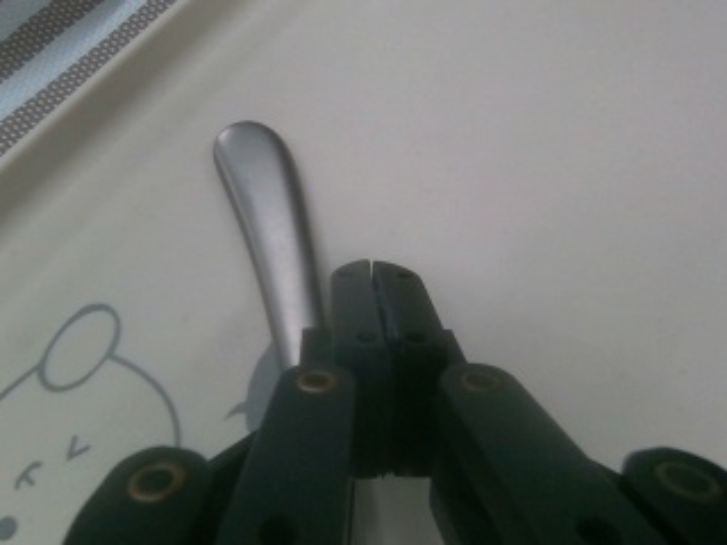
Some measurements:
The camera's distance to the metal utensil handle at [266, 223] comes out to 12 cm.
Seen from the camera, the point at [53, 518] lies at a depth of 10 cm.
Between the metal utensil handle at [266, 223] and the printed bear drawing at [57, 398], the distance is 6 cm.
The distance separating the point at [53, 518] and the point at [594, 144] is roughly 16 cm.
The camera sees the point at [35, 521] at a depth of 10 cm.
Comparing the point at [628, 28] and the printed bear drawing at [57, 398], the smaller distance from the camera belongs to the printed bear drawing at [57, 398].
Between the point at [1, 73] and the point at [437, 384], the nearer to the camera turns out to be the point at [437, 384].
